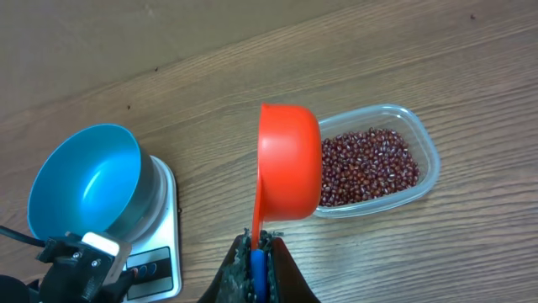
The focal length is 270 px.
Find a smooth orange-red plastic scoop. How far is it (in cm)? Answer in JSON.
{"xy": [289, 160], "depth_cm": 9.2}
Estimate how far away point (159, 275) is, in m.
0.358
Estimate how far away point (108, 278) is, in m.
0.256
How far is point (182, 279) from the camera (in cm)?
36.7
